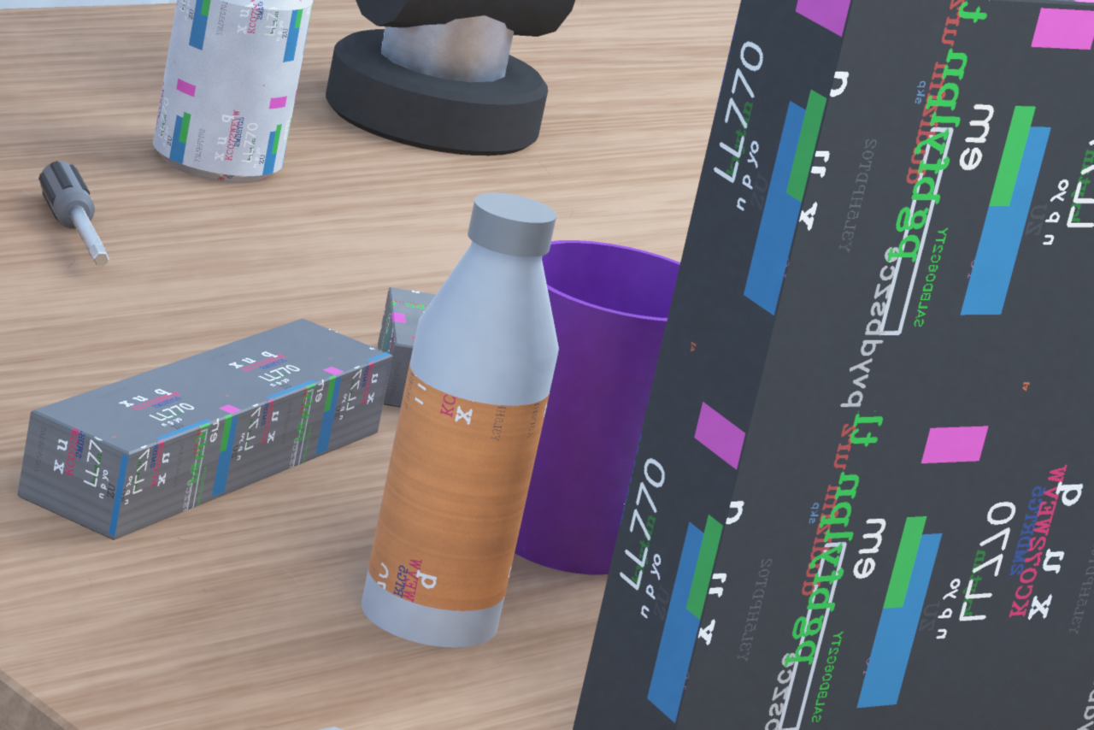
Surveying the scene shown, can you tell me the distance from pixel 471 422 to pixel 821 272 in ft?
0.602

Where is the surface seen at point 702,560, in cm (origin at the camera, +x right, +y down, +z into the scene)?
(5.1, 6.4, 107.1)

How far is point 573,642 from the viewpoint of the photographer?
123.0cm

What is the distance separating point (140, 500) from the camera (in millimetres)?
1237

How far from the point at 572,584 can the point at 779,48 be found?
317mm

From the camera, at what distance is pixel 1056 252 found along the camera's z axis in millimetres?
1087

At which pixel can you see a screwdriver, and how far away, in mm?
(72, 204), 1537 mm

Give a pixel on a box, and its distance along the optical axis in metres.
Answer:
[202,426], 1.258 metres

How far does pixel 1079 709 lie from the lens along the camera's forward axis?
3.890 feet

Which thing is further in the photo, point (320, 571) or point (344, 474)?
point (344, 474)

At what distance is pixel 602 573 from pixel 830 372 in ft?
0.855

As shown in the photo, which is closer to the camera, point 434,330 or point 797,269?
point 797,269

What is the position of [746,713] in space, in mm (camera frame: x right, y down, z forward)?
(67, 117, 1099)

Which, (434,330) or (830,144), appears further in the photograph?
(434,330)

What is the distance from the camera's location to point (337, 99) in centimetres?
180.2

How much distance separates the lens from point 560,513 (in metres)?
1.279

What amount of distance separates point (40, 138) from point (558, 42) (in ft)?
1.578

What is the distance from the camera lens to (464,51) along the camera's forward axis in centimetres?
178.8

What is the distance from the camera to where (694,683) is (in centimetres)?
108.1
